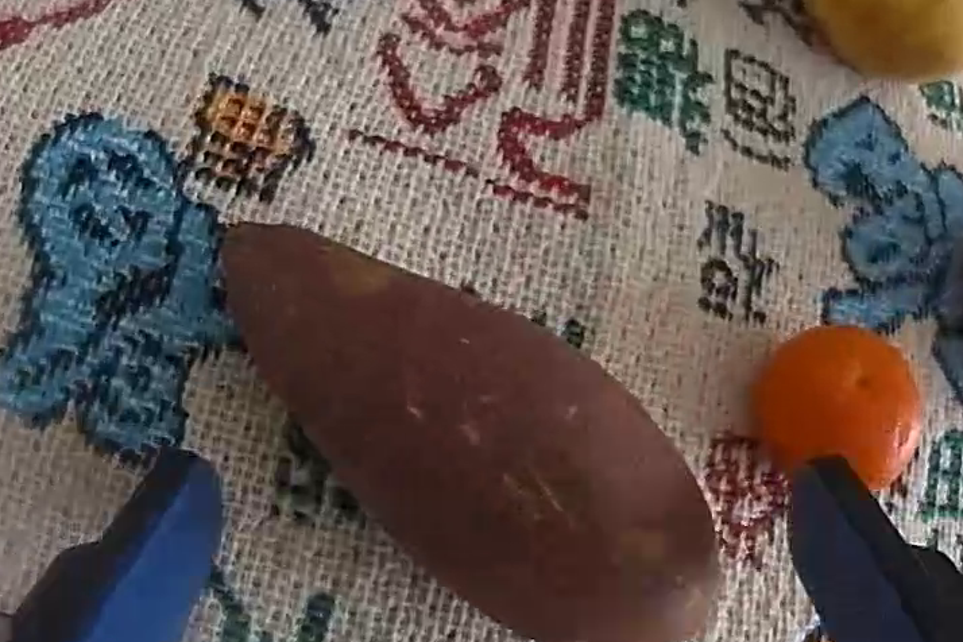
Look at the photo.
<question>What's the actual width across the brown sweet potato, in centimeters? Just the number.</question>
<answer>3.5</answer>
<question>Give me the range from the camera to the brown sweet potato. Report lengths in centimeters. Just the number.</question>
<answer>10.2</answer>
